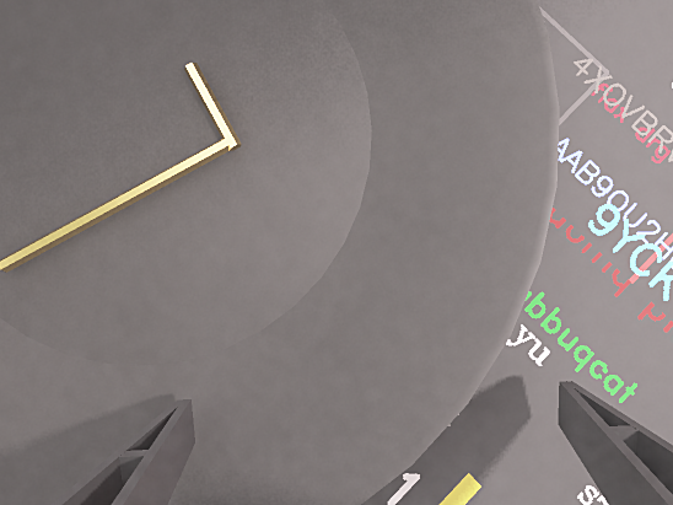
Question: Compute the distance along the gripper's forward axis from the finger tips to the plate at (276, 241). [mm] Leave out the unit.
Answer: 24

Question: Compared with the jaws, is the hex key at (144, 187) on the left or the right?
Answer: left

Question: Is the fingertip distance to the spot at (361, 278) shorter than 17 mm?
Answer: no

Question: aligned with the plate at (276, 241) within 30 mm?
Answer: no

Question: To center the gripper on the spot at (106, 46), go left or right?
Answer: left

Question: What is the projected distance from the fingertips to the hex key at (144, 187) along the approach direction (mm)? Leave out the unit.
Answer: 25

